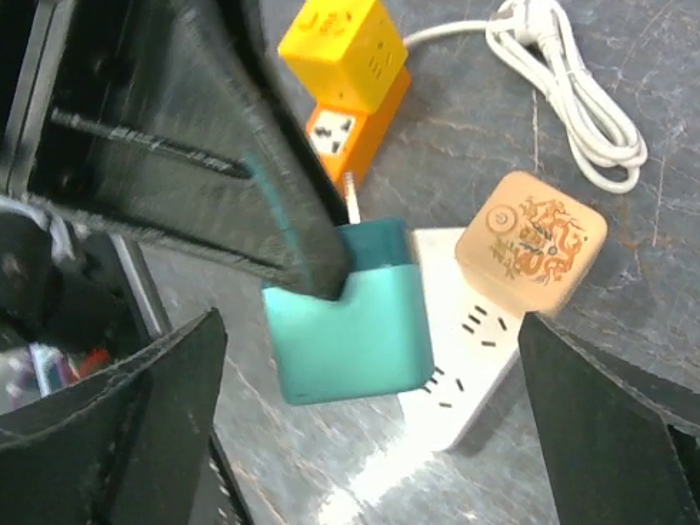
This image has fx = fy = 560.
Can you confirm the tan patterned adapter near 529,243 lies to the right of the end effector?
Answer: yes
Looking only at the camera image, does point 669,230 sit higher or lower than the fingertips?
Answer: higher
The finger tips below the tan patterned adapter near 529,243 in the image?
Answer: yes
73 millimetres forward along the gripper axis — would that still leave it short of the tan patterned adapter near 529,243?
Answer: yes
